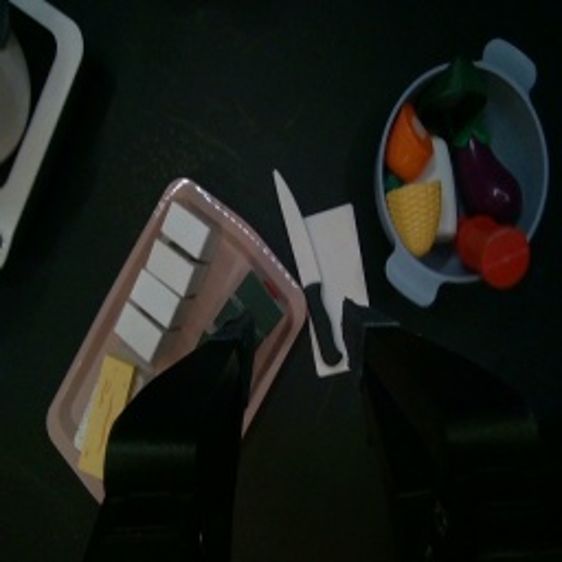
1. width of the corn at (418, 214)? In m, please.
0.030 metres
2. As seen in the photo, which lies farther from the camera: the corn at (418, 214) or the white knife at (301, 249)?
the white knife
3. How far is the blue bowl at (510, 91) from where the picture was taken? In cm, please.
24.4 centimetres
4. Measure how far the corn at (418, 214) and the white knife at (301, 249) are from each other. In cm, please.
9.8 centimetres
